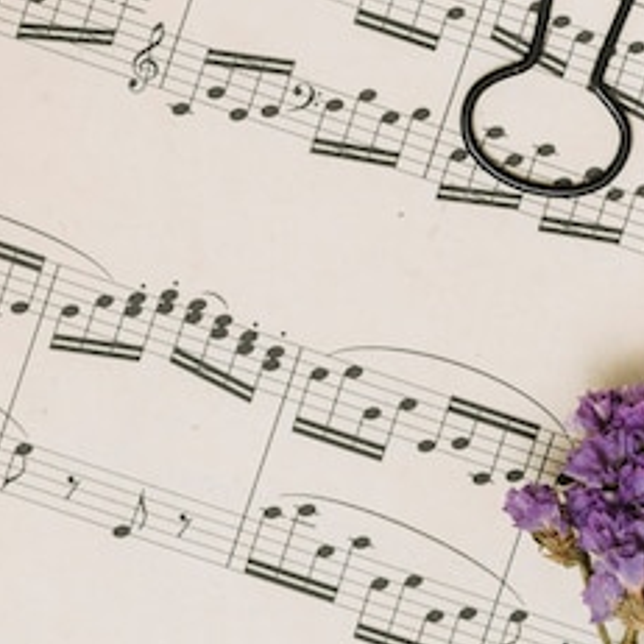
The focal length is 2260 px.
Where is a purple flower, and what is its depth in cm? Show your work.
Position in the image: (620, 503)
Edge pixels: (611, 617), (631, 386)
Size in the image = √((631 − 611)² + (617 − 386)²) = 232 px
Physical size ≈ 2.9 cm
Distance from the camera = focal length × physical size ÷ size in the image = 2260 × 2.9 ÷ 232 = 28.2 cm
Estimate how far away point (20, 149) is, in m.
0.30
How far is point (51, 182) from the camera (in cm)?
29.7
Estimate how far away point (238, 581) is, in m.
0.30
